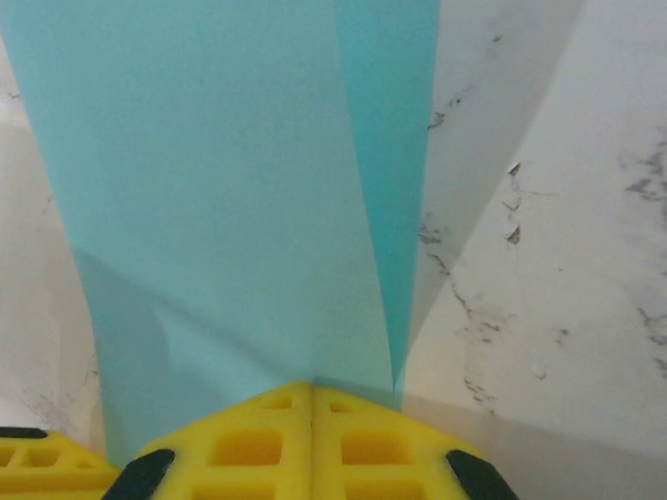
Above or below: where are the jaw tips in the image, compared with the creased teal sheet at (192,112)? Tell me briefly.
In the image, the jaw tips are below the creased teal sheet at (192,112).
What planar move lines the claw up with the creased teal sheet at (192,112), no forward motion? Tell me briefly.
Correction is 24 millimeters left and 58 millimeters up.
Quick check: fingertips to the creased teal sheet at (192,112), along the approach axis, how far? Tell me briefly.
Something like 18 millimeters.
